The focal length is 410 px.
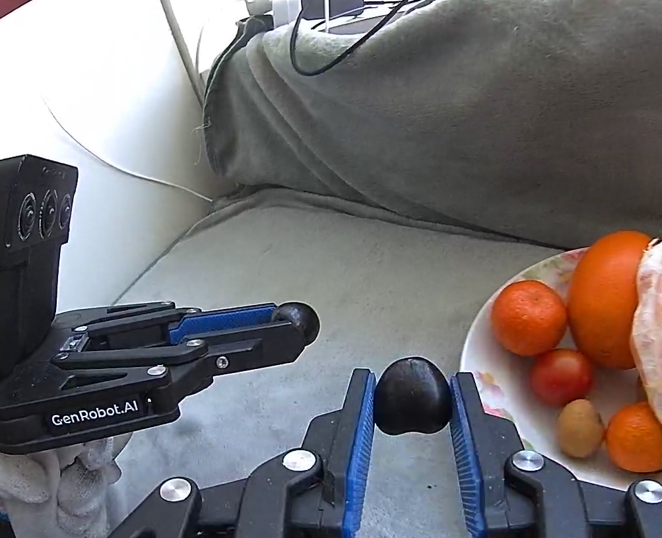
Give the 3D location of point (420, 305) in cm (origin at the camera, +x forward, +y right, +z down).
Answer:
(28.3, 6.3, 2.6)

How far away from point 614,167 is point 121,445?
325 millimetres

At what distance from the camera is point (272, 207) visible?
0.497 meters

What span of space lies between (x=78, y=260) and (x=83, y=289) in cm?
3.6

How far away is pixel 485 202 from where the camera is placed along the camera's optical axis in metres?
0.295

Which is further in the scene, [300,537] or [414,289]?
[414,289]

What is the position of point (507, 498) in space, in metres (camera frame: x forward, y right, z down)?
(0.065, 0.033, 0.046)

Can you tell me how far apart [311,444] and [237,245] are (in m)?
0.384

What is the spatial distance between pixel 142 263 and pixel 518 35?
19.39 inches

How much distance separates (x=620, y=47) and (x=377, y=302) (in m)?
0.240

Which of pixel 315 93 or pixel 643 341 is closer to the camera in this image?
pixel 643 341

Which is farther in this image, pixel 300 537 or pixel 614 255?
pixel 614 255

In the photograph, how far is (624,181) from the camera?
208mm

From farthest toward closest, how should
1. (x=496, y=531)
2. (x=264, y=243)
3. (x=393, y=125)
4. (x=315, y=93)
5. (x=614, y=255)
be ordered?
(x=264, y=243)
(x=315, y=93)
(x=393, y=125)
(x=614, y=255)
(x=496, y=531)

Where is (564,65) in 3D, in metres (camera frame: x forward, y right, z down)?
(0.183, 0.127, -0.119)

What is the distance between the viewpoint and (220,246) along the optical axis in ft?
1.533

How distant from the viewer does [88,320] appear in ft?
0.623

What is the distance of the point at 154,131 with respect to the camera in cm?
48.0

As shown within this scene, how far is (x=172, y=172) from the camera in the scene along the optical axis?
511 mm

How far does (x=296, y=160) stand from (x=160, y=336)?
28.6cm

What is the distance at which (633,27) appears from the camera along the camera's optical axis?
14.5 centimetres

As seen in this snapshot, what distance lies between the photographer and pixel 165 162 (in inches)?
19.74

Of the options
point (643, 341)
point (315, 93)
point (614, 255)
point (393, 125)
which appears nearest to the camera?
point (643, 341)
